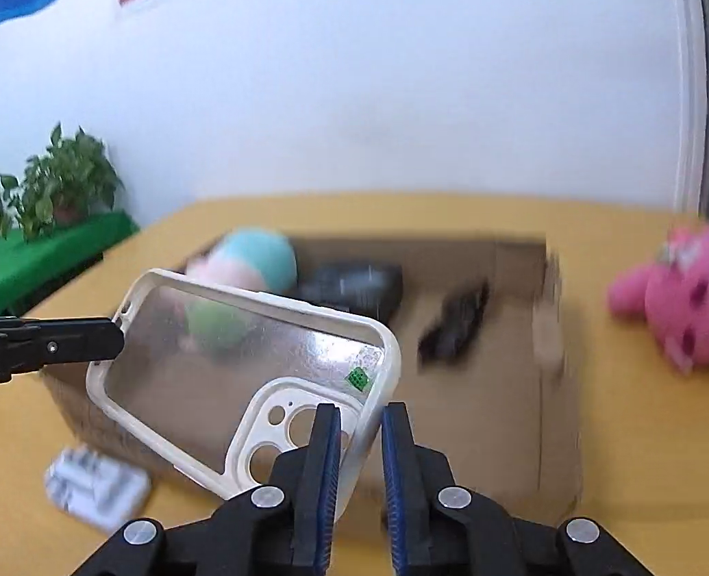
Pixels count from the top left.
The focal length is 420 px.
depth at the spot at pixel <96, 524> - 25.9 cm.
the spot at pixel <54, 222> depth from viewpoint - 119.6 cm.
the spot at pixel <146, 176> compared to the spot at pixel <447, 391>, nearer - The spot at pixel <447, 391>.
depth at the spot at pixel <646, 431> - 29.1 cm.
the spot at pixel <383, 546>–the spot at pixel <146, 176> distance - 133.0 cm.
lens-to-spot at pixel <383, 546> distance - 24.8 cm.
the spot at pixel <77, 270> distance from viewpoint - 117.3 cm.
